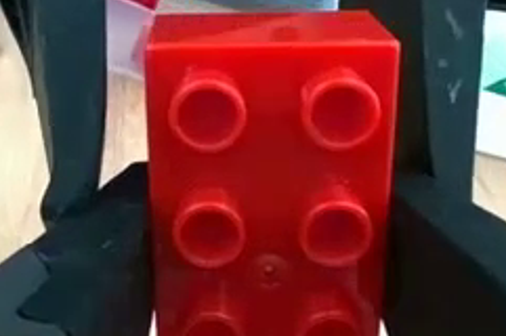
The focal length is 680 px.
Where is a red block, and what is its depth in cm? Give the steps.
Position in the image: (269, 85)
Edges: (154, 227), (385, 227)
Apparent span = 385 - 154 = 231 px
Physical span ≈ 3.0 cm
Depth = focal length × physical span / apparent span = 680 × 3.0 / 231 = 8.8 cm
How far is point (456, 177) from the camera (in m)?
0.098
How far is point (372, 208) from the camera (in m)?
0.089
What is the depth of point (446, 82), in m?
0.099
